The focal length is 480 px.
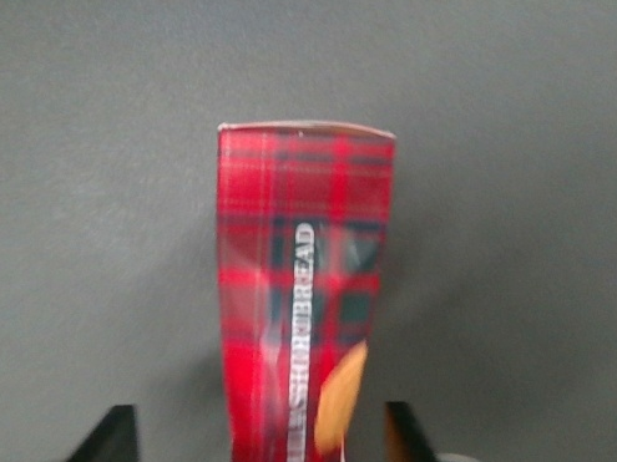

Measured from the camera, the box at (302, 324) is 5 in away.
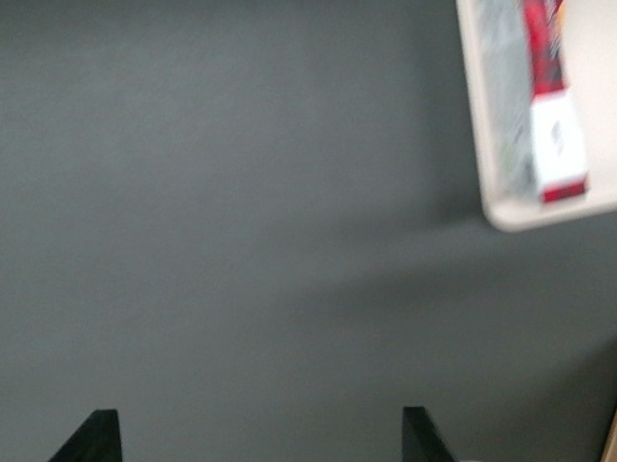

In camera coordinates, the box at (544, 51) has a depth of 16 in.
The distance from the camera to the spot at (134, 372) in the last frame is 21 in.
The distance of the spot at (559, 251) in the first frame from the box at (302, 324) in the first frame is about 6 in.
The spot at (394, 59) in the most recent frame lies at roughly 19 in from the camera.
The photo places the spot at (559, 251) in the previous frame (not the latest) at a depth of 9 in.
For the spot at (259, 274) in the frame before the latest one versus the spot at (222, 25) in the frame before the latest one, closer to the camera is the spot at (259, 274) in the frame before the latest one.
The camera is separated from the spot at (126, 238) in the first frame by 8 in.
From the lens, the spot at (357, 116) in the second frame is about 19 in away.
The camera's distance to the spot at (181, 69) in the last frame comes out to 19 in.
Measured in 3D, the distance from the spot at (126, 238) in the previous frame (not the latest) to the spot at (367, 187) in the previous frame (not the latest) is 5 in.
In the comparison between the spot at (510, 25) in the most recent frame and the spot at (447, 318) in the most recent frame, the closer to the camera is the spot at (510, 25) in the most recent frame.
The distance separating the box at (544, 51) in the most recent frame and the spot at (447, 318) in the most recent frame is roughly 11 in.
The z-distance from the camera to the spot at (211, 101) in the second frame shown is 19 in.
